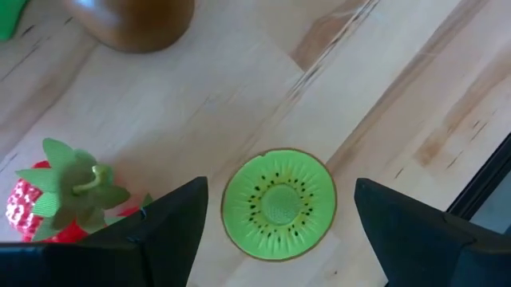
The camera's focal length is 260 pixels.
which way to nudge the arm for the strawberry at column 25, row 222, left or right
Answer in a sentence.

Compared with the jaws, the strawberry at column 25, row 222 is off to the left.

which way to nudge the arm for the whole kiwi at column 139, row 26, left or right
Answer in a sentence.

Compared with the jaws, the whole kiwi at column 139, row 26 is off to the left.

Going 2 centimetres along the direction the fingers point: short of the whole kiwi at column 139, row 26 still? (Y/N)

N

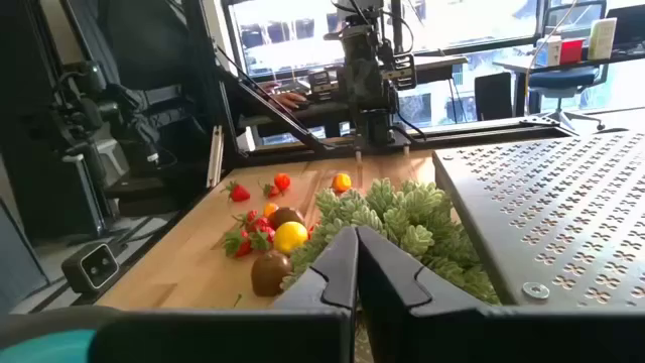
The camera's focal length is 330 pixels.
which way to nudge the arm for the brown-green oval fruit at column 287, row 215, left or right
Answer in a sentence.

Compared with the jaws, the brown-green oval fruit at column 287, row 215 is off to the left.

Going 40 centimetres along the direction the fingers point: short of the brown-green oval fruit at column 287, row 215 still? (Y/N)

N

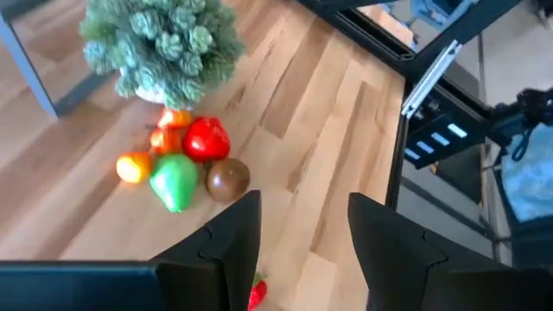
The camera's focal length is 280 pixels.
which way to nudge the arm for the red toy strawberry at column 262, row 285, left or right
Answer in a sentence.

Compared with the jaws, the red toy strawberry at column 262, row 285 is off to the left.

Going 23 centimetres along the direction the fingers point: short of the red toy strawberry at column 262, row 285 still? (Y/N)

N

